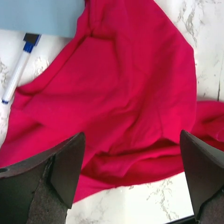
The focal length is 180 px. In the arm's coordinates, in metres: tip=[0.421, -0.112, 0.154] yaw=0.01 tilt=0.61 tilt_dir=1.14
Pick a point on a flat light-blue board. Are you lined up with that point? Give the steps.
Flat light-blue board: at (28, 16)
Spot straight below the gripper: (107, 98)
Offset right in the picture ≈ -0.084 m
Offset up in the picture ≈ 0.102 m
Picture right, in the arm's axes = (cos(yaw), sin(yaw)) = (cos(0.01), sin(0.01)) = (1.000, 0.010)
Picture up, in the arm's axes = (-sin(yaw), cos(yaw)) = (-0.010, 1.000)
Move = offset right * picture right + offset up * picture up = -0.084 * (1.000, 0.010) + 0.102 * (-0.010, 1.000) = (-0.085, 0.101) m
Goal = tip + move = (0.421, -0.112) + (-0.085, 0.101) = (0.336, -0.011) m
Length of the move = sqrt((-0.085)^2 + 0.101^2) = 0.132 m
Lined up (within 0.02 m)? 0.132 >= 0.02, so no
